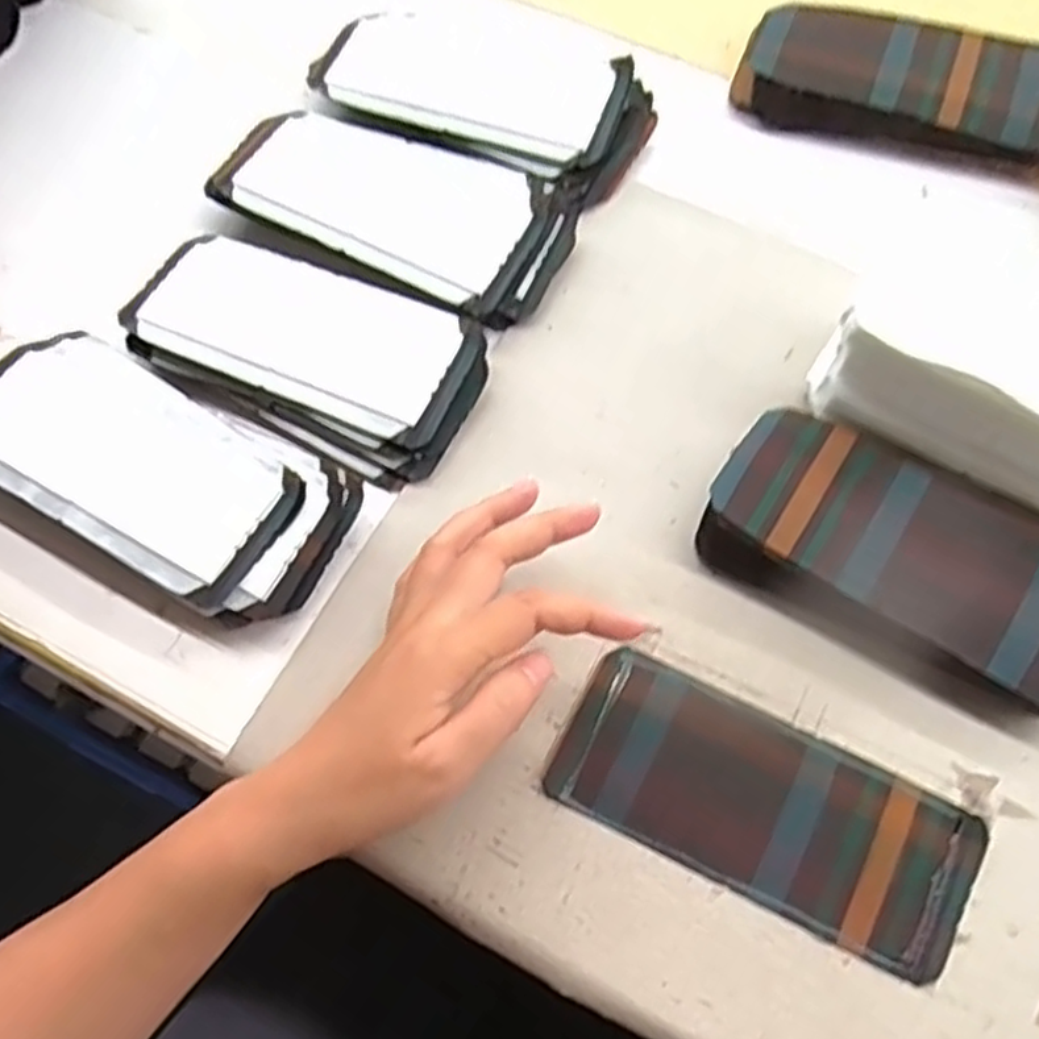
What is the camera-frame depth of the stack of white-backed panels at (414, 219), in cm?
46.5
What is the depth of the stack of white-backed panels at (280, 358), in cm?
43.0
